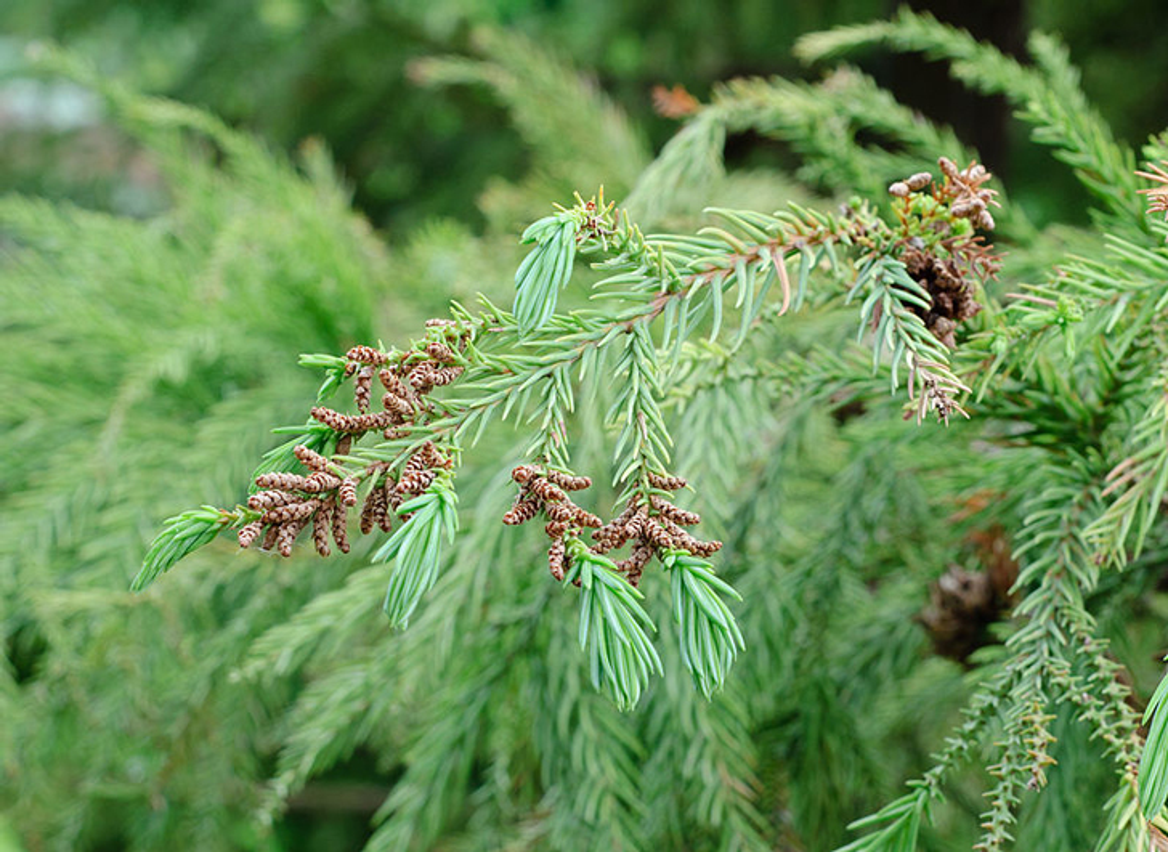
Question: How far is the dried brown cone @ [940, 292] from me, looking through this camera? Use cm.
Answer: 23.1 centimeters

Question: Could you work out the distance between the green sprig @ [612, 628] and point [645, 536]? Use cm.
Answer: 1.4 centimeters

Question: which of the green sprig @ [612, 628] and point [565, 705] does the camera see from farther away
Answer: point [565, 705]

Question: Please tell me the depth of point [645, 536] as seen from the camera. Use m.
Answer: 0.199 meters

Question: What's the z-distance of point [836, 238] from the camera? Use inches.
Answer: 9.0 inches

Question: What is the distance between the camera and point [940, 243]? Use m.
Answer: 0.229 meters

